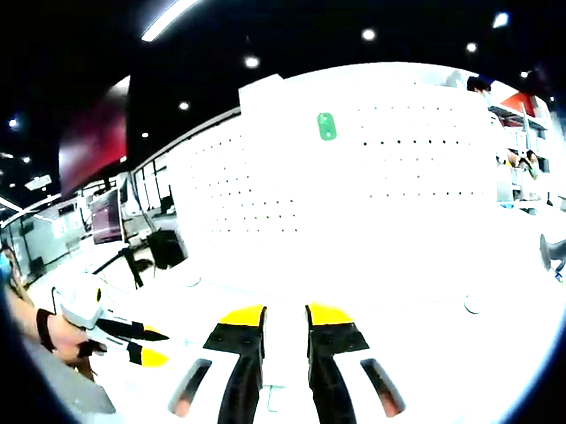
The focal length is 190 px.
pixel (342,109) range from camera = 23 centimetres
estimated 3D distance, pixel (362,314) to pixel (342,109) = 34 centimetres
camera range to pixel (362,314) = 28 centimetres
